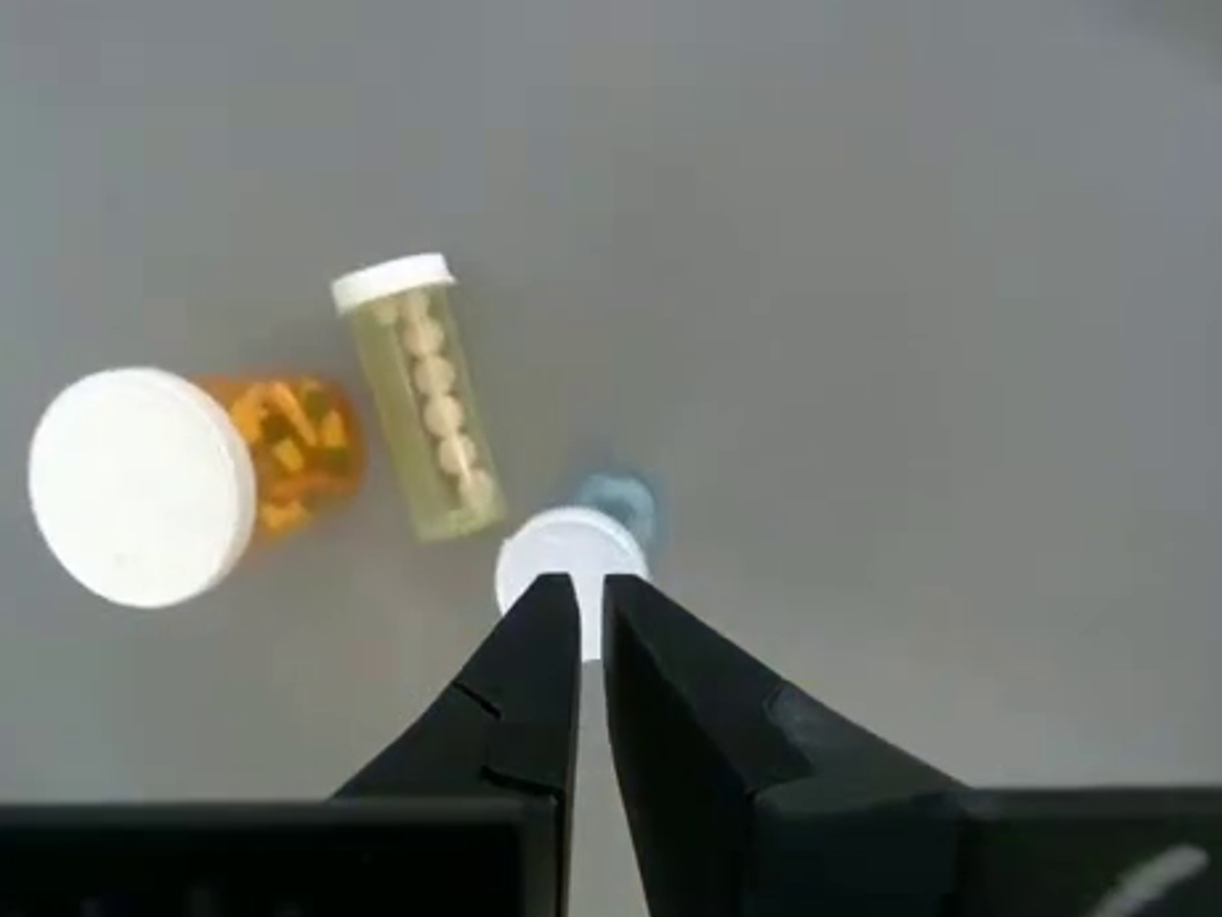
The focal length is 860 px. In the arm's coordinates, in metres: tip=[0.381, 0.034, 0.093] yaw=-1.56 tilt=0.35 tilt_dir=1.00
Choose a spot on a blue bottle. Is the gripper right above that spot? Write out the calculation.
Blue bottle: at (580, 543)
Where the gripper would land: (689, 490)
Offset right in the picture: about -0.015 m
Offset up in the picture: about -0.003 m
Picture right, in the arm's axes = (cos(yaw), sin(yaw)) = (cos(-1.56), sin(-1.56)) = (0.011, -1.000)
Picture up, in the arm's axes = (-sin(yaw), cos(yaw)) = (1.000, 0.011)
Move = offset right * picture right + offset up * picture up = -0.015 * (0.011, -1.000) + (-0.003) * (1.000, 0.011) = (-0.003, 0.015) m
Target = tip + move = (0.381, 0.034) + (-0.003, 0.015) = (0.378, 0.049) m
Length of the move = sqrt((-0.003)^2 + 0.015^2) = 0.015 m
Lined up (within 0.02 m)? 0.015 < 0.02, so yes
